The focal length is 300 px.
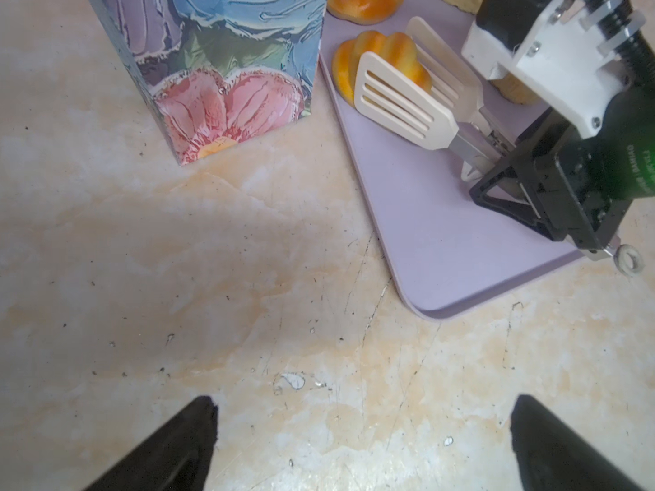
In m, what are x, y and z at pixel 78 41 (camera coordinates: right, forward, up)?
(-0.179, 0.244, 0.139)

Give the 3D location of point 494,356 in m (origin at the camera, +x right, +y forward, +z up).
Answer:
(0.143, 0.244, -0.088)

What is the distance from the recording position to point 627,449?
24.5 cm

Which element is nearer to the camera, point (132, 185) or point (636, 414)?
point (132, 185)

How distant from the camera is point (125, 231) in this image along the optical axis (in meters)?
0.221

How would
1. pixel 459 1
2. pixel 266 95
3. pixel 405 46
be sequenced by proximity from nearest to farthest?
pixel 266 95 < pixel 405 46 < pixel 459 1

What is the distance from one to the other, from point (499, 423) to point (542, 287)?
12.2 cm

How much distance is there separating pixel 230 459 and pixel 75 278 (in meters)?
0.143

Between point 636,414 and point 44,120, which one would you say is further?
point 636,414

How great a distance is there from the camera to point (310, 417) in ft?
0.697

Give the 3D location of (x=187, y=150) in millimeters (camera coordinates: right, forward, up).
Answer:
(-94, 223, 61)

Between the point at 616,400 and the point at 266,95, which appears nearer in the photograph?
the point at 266,95

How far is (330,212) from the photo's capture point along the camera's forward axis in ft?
0.813

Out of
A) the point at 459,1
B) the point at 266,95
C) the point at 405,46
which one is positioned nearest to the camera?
the point at 266,95

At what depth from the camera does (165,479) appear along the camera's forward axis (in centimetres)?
8.4

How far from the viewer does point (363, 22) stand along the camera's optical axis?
11.22 inches

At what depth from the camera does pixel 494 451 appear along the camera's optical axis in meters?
0.227

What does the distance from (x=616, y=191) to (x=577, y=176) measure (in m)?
0.030

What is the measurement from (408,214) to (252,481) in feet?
0.687

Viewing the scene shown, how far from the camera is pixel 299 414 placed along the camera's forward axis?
0.212 metres

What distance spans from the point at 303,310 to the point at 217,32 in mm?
166

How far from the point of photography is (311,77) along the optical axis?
0.723ft

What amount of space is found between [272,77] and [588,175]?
20.0 cm
